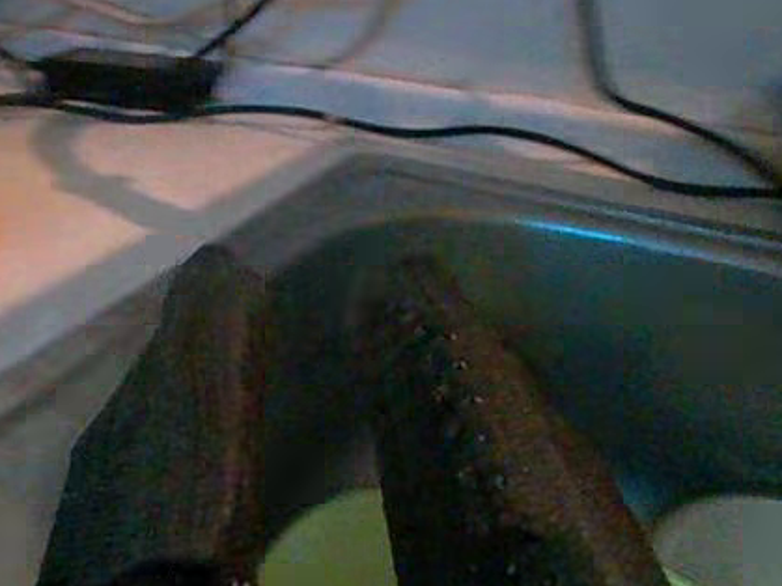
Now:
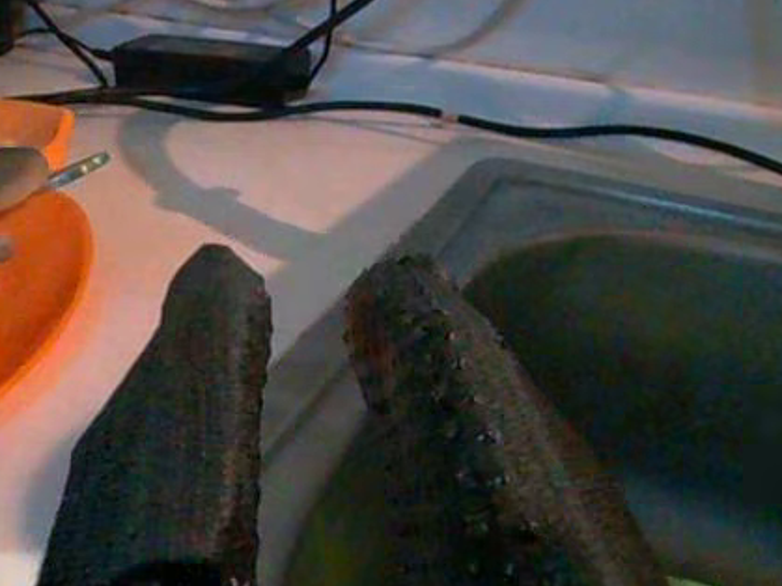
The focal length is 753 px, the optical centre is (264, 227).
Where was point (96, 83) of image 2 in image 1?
[21, 88]
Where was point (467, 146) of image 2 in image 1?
[346, 144]
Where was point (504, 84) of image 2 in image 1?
[378, 91]
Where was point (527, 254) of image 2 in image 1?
[368, 228]
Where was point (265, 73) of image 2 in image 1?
[172, 80]
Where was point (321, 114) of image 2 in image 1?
[221, 118]
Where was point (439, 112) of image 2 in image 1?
[324, 115]
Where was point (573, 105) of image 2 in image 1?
[435, 108]
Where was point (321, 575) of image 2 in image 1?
hidden
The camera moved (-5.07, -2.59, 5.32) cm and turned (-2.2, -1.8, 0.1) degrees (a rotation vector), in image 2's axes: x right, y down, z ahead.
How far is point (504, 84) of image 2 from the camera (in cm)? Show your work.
In image 1: (378, 91)
Lens distortion: small
With the camera's turn undone = (378, 91) rotated by (2.2, 1.8, -0.1) degrees = (403, 60)
Shift in x = 403 - 504 = -101 px
Pixels from centre = 403 - 264 = 139 px
Depth = (focal length · move right - pixels from centre · move ahead) / shift = (753 · (-5.07) - 139 · 5.32) / (-101) = (-3817.71 - 739.48) / (-101) = -4557.19 / (-101) = 45.1 cm
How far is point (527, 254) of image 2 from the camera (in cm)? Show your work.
In image 1: (368, 228)
Lens distortion: small
With the camera's turn undone = (368, 228) rotated by (2.2, 1.8, -0.1) degrees = (392, 199)
Shift in x = 392 - 527 = -135 px
Pixels from centre = 392 - 264 = 128 px
Depth = (focal length · move right - pixels from centre · move ahead) / shift = (753 · (-5.07) - 128 · 5.32) / (-135) = (-3817.71 - 680.96) / (-135) = -4498.67 / (-135) = 33.3 cm
